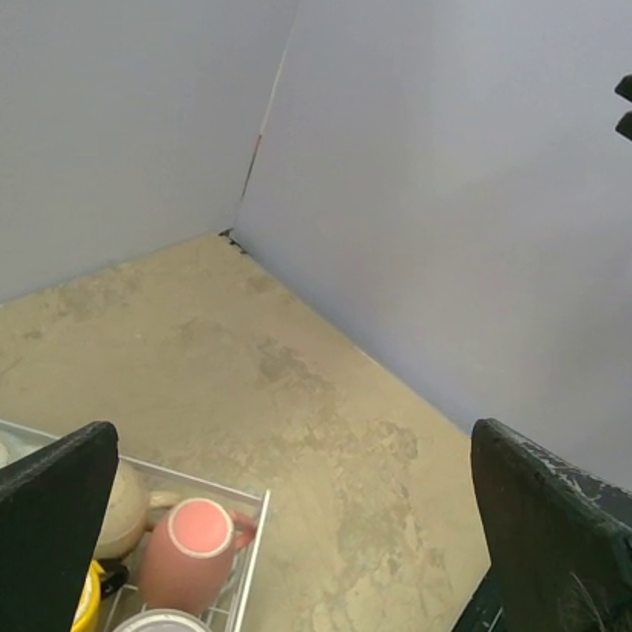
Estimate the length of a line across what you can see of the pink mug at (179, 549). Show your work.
Real size: about 7.8 cm
Edge pixels: (153, 533), (227, 579)
Size in the image = sqrt((227 - 153)^2 + (579 - 533)^2) = 87 px
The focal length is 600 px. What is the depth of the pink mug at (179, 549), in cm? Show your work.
Depth = focal length * real size / size in the image = 600 * 7.8 / 87 = 53.8 cm
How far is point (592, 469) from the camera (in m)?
0.875
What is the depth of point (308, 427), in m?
0.840
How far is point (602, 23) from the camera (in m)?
0.664
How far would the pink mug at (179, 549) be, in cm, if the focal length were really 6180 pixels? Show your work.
Depth = focal length * real size / size in the image = 6180 * 7.8 / 87 = 554.1 cm
